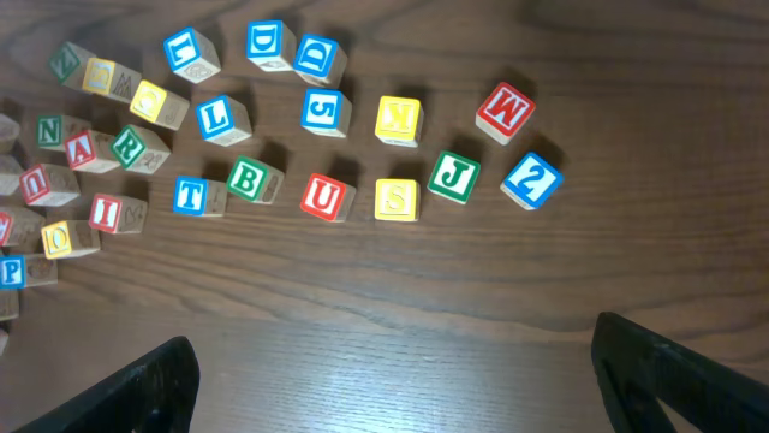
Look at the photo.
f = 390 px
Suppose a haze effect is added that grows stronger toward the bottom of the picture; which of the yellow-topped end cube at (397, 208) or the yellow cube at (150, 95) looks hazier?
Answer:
the yellow-topped end cube
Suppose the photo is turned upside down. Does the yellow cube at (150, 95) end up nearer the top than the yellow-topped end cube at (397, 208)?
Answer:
no
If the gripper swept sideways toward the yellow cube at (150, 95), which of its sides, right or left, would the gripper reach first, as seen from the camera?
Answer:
right
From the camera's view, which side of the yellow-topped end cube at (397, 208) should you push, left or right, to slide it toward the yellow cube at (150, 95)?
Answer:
right
